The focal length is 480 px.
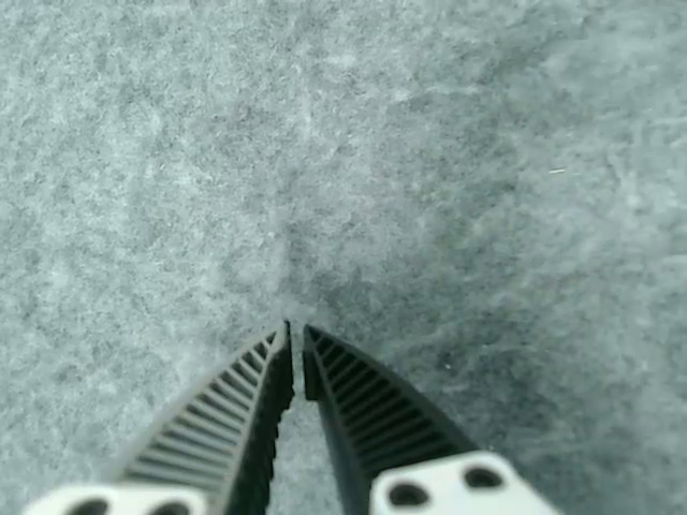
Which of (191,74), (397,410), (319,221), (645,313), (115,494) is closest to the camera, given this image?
(115,494)

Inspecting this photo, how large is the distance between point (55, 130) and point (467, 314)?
6.72 inches

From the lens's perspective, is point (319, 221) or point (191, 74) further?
point (191, 74)

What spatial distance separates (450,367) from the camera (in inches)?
5.41

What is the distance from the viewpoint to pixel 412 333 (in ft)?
0.46

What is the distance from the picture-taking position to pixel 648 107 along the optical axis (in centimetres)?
14.1

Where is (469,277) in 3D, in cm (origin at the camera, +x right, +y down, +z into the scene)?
(3.7, 0.6, 14.1)

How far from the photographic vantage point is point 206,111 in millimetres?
175

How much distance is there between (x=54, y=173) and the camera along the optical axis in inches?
7.33

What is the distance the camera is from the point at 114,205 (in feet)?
0.58

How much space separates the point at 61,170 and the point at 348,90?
11.4 centimetres

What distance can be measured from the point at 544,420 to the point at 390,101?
106 millimetres

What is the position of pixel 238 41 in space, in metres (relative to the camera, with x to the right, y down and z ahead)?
(-0.038, -0.080, 0.178)

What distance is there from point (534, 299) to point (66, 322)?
0.15 meters

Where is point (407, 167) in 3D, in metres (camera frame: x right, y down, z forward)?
(0.021, -0.028, 0.152)

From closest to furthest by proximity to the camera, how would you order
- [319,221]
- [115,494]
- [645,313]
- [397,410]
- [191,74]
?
1. [115,494]
2. [397,410]
3. [645,313]
4. [319,221]
5. [191,74]

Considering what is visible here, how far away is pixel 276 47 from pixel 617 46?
0.11m

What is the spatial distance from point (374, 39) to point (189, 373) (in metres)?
0.13

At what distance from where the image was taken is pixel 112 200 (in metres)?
0.18

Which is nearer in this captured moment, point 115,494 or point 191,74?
point 115,494

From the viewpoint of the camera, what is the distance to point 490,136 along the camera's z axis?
0.15m

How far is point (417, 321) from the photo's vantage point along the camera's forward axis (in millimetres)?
142

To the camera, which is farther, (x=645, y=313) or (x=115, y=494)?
(x=645, y=313)
